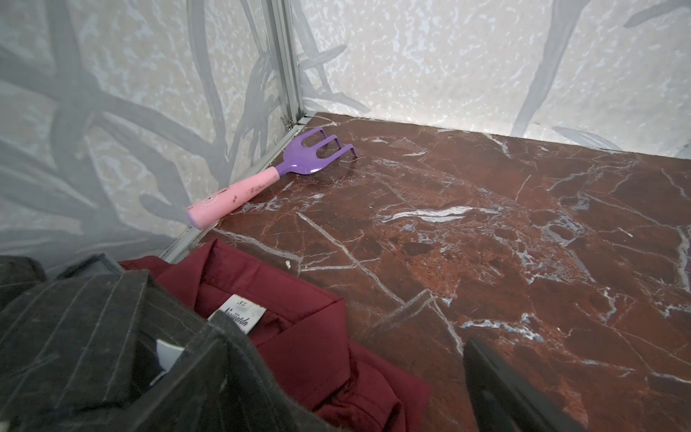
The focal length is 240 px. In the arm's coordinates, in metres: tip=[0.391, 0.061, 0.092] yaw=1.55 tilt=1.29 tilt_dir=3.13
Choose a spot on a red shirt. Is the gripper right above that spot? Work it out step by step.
Red shirt: pixel (342, 381)
Spot straight below the gripper: (345, 396)
Error right in the image ≈ -0.002 m
Error up in the image ≈ 0.008 m
Image right, in the arm's axes = (cos(yaw), sin(yaw)) = (cos(1.55), sin(1.55)) = (0.021, 1.000)
Image up, in the arm's axes = (-sin(yaw), cos(yaw)) = (-1.000, 0.021)
Move = error right × image right + error up × image up = -0.002 × (0.021, 1.000) + 0.008 × (-1.000, 0.021) = (-0.008, -0.002) m
Goal = tip + move = (0.391, 0.061) + (-0.008, -0.002) = (0.383, 0.059) m
Length of the move = √((-0.008)² + (-0.002)²) = 0.008 m
Lined up (within 0.02 m)? 0.008 < 0.02, so yes
